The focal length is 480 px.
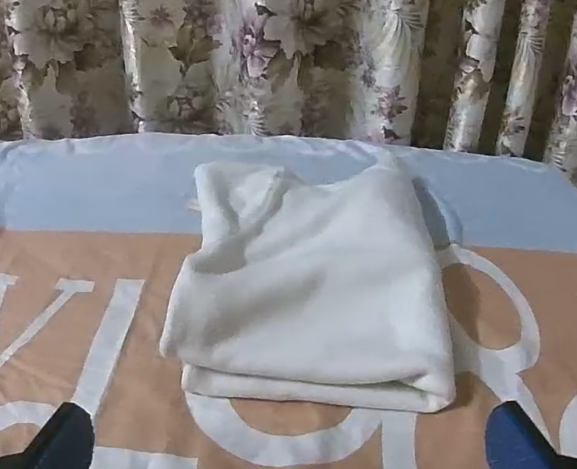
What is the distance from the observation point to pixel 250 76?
74.5cm

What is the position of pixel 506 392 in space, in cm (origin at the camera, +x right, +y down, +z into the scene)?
(15.6, 11.0, 30.5)

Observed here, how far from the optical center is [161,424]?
281 millimetres

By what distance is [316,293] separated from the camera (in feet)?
1.083

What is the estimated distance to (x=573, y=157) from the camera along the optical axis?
2.406ft

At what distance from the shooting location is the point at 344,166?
59.0cm

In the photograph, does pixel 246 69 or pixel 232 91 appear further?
pixel 232 91

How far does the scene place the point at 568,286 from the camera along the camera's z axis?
411 mm

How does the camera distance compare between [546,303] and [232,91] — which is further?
[232,91]

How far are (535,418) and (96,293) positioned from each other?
358mm

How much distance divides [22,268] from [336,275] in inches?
11.69

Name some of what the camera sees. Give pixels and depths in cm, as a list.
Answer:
- white garment (316, 297): 32.8 cm

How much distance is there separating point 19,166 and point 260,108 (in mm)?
387

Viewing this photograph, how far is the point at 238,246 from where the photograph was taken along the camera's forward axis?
35.7cm

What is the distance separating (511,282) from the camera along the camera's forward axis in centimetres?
41.4

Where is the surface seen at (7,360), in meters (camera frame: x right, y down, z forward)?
(-0.216, 0.092, 0.315)

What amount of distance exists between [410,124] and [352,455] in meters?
0.623

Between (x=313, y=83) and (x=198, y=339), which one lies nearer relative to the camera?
(x=198, y=339)
